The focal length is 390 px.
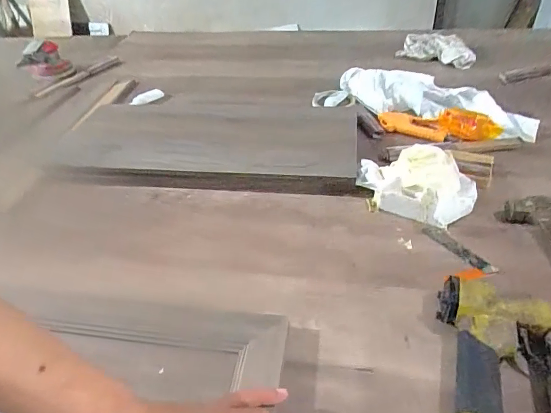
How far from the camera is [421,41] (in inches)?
35.81

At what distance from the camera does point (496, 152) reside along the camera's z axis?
24.30 inches

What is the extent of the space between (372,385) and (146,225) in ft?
1.279

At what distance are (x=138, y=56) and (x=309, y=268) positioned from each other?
80.6 centimetres

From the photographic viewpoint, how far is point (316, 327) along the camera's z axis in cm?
43.1

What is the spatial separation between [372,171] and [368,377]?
303mm

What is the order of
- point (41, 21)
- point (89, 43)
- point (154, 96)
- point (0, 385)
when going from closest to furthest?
point (0, 385)
point (154, 96)
point (89, 43)
point (41, 21)

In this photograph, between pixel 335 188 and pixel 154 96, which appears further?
pixel 154 96

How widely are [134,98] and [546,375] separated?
897 millimetres

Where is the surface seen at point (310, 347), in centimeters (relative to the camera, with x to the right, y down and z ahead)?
(3.6, 14.9, 41.0)

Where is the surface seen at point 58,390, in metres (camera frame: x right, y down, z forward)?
(-0.161, 0.137, 0.289)

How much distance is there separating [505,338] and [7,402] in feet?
1.393

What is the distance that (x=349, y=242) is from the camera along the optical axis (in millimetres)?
531

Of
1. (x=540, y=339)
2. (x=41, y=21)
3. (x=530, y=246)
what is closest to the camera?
(x=540, y=339)

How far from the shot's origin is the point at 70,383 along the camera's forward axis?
0.298 metres

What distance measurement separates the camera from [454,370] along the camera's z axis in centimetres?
37.0

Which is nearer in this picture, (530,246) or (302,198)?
(530,246)

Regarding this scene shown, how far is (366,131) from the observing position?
2.392ft

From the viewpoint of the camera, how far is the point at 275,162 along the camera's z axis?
2.004ft

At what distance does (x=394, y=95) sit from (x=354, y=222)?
13.91 inches

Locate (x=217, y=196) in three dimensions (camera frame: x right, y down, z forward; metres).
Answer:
(-0.095, -0.016, 0.635)

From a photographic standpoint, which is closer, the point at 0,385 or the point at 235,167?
the point at 0,385

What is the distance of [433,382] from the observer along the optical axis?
369 millimetres
